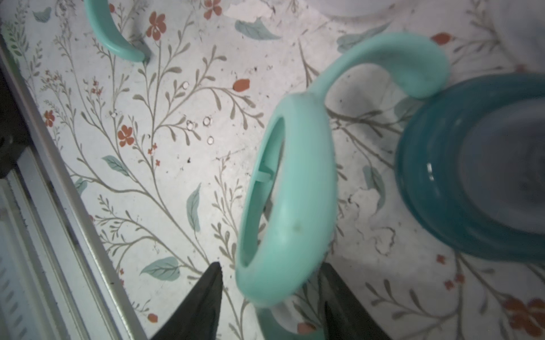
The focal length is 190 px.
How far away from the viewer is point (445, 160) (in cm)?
7.1

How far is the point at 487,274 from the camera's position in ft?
0.27

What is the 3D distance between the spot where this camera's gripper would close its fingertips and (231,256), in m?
0.03

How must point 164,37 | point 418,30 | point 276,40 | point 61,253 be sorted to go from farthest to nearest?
point 61,253 > point 164,37 > point 276,40 > point 418,30

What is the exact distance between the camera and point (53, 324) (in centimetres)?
15.3

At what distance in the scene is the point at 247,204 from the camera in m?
0.11

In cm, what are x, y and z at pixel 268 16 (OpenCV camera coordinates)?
(-0.1, -8.3, 11.2)

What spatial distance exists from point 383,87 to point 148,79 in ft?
0.50

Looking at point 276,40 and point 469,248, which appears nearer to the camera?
point 469,248

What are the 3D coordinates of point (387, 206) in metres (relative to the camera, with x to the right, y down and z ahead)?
(0.057, 0.018, 0.092)

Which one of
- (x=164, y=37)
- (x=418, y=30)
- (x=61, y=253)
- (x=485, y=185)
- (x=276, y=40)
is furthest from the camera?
(x=61, y=253)

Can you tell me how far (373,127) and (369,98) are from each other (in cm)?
1.4

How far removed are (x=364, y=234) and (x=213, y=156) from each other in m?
0.09

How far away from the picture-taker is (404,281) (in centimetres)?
8.9

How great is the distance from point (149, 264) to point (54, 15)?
0.729 feet

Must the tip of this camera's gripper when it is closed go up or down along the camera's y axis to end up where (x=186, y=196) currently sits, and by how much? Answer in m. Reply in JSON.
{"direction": "up", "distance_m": 0.032}

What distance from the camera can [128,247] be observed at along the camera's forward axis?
0.453ft

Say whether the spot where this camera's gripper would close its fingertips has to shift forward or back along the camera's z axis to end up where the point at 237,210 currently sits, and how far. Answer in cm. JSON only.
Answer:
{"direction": "forward", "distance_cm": 1.9}

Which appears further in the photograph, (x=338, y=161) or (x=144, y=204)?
(x=144, y=204)

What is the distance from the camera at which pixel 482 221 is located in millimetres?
68

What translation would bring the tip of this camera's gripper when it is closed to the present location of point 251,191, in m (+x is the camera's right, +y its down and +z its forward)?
(-0.011, -0.038, 0.012)

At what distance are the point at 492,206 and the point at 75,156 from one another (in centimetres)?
25.5

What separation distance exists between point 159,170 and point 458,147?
159 millimetres

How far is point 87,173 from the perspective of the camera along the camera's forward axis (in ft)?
0.50

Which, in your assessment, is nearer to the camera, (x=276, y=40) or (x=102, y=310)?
(x=276, y=40)

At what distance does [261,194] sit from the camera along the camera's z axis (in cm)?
10.8

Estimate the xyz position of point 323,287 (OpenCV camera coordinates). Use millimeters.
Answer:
(26, 56, 94)
